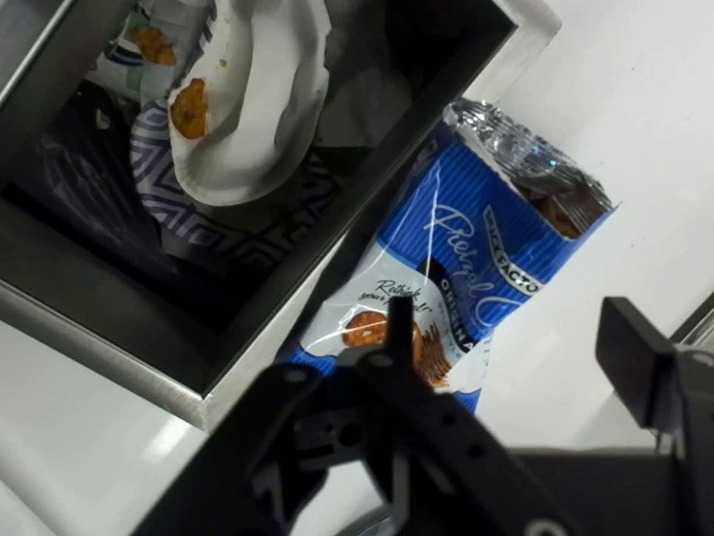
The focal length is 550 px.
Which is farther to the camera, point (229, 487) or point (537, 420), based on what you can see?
point (537, 420)

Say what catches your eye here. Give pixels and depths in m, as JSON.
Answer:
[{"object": "pretzel packet", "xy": [459, 237], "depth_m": 0.228}]

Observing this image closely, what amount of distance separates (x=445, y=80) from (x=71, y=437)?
0.931 ft

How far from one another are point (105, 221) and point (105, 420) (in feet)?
0.651

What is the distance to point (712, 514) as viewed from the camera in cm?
6.8

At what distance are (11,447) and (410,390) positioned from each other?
291 mm

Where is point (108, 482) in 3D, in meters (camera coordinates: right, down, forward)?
(-0.140, 0.122, 0.325)

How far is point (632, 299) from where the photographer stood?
31.7 cm

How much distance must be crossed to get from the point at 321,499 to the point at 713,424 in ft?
0.971

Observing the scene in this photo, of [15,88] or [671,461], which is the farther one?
[15,88]

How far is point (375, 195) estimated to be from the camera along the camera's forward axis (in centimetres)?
27.9

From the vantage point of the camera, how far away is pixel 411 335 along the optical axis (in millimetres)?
137

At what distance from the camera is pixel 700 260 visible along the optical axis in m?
0.311

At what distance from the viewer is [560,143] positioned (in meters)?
0.281

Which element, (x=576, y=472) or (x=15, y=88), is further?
(x=15, y=88)

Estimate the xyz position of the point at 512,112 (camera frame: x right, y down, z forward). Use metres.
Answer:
(0.079, -0.080, 0.273)

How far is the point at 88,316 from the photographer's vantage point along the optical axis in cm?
30.1

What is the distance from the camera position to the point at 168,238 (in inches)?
18.69
